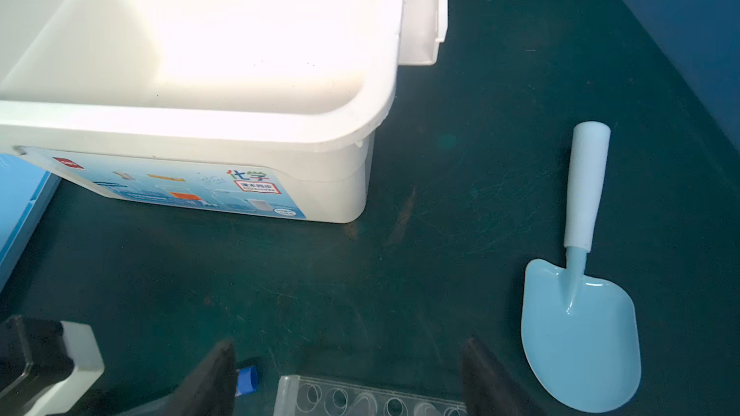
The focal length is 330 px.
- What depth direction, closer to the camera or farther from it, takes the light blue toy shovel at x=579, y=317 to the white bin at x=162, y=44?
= farther
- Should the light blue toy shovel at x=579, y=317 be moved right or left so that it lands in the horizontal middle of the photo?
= left
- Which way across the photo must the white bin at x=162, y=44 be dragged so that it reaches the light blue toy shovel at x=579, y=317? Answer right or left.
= right
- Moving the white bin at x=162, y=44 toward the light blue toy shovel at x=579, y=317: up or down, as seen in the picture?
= down
